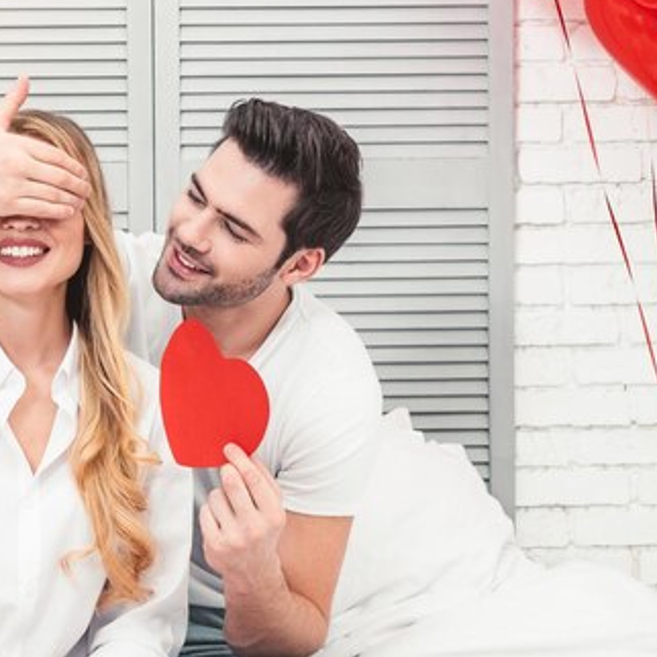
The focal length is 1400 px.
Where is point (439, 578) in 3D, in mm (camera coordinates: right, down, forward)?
(167, 379, 2148)

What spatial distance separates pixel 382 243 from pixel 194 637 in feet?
3.47

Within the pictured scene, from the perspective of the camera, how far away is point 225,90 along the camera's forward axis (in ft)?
8.69

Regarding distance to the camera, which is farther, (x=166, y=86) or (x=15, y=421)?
(x=166, y=86)

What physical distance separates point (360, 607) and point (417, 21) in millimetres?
1161

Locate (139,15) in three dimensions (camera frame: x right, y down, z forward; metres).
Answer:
(-0.36, -0.60, 2.62)

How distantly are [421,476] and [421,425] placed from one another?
0.39 m

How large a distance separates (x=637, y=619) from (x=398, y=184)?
1.01 meters

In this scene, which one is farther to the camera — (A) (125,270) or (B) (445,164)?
(B) (445,164)

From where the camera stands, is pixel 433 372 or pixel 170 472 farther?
pixel 433 372

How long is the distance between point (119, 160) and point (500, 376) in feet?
2.78

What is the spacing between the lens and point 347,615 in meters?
2.09

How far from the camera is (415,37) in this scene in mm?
2674

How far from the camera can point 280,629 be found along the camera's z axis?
5.65ft

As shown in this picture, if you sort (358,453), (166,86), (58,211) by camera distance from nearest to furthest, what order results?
(58,211)
(358,453)
(166,86)

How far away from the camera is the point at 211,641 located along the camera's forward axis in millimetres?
1881

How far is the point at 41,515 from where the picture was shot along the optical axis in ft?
5.17

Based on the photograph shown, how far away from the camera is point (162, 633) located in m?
1.64

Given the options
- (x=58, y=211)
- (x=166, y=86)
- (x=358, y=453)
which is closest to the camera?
(x=58, y=211)

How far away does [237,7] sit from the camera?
2.65 meters

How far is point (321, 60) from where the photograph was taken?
2669mm

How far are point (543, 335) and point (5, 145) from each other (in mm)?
1498

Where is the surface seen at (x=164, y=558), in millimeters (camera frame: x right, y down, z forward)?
(-193, 270, 1643)
